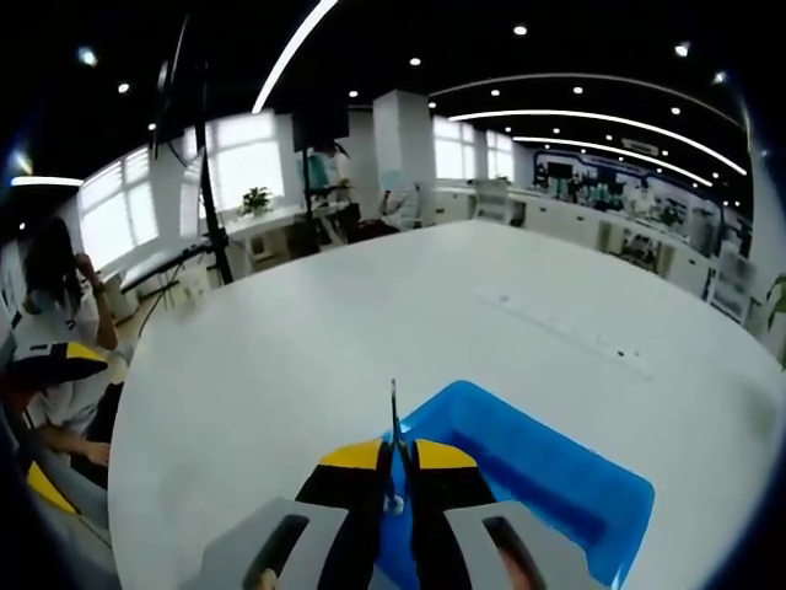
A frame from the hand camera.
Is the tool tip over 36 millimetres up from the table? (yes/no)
yes
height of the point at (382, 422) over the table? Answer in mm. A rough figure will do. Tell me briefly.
Its height is 0 millimetres.
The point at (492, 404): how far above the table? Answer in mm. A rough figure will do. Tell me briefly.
Its height is 50 millimetres.
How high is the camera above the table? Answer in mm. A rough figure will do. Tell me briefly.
The camera is at 182 millimetres.
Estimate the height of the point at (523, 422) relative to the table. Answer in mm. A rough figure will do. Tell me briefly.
Its height is 50 millimetres.
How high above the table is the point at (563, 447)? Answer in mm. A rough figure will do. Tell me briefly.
It's 48 millimetres up.
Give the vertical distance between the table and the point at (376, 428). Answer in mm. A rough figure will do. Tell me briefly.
It's 0 millimetres up.
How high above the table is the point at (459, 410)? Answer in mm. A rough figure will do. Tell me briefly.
Its height is 34 millimetres.
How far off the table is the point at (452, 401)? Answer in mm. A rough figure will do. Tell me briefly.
It's 44 millimetres up.
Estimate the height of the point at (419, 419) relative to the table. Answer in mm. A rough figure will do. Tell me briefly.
Its height is 47 millimetres.
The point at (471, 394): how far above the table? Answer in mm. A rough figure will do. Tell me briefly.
Its height is 50 millimetres.
